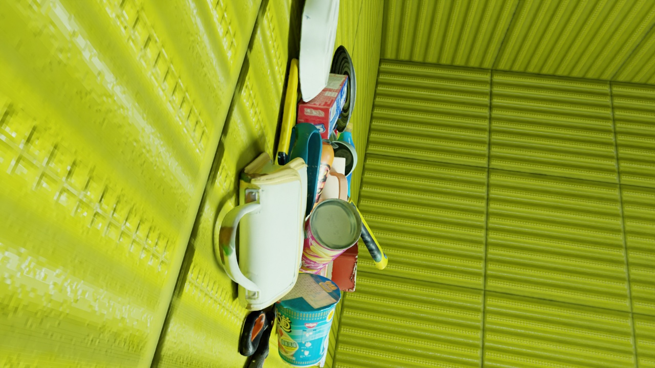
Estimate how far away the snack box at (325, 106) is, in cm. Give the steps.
Edges: (347, 76), (321, 138)
Actual span ~ 11.7 cm
Span in pixels = sqrt((347 - 321)**2 + (138 - 76)**2) = 67 px
Focal length ~ 470 px
Distance from the camera = focal length * actual span / span in pixels = 470 * 11.7 / 67 = 82.1 cm
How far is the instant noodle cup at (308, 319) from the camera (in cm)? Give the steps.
Edges: (315, 274), (291, 365)
Actual span ~ 13.8 cm
Span in pixels = sqrt((315 - 291)**2 + (365 - 274)**2) = 94 px
Distance from the camera = focal length * actual span / span in pixels = 470 * 13.8 / 94 = 69.0 cm
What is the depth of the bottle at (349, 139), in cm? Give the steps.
Edges: (344, 130), (350, 196)
Actual span ~ 17.8 cm
Span in pixels = sqrt((350 - 344)**2 + (196 - 130)**2) = 66 px
Distance from the camera = focal length * actual span / span in pixels = 470 * 17.8 / 66 = 126.8 cm
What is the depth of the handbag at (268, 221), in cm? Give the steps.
Edges: (266, 152), (253, 310)
Actual span ~ 17.6 cm
Span in pixels = sqrt((266 - 253)**2 + (310 - 152)**2) = 159 px
Distance from the camera = focal length * actual span / span in pixels = 470 * 17.6 / 159 = 52.0 cm
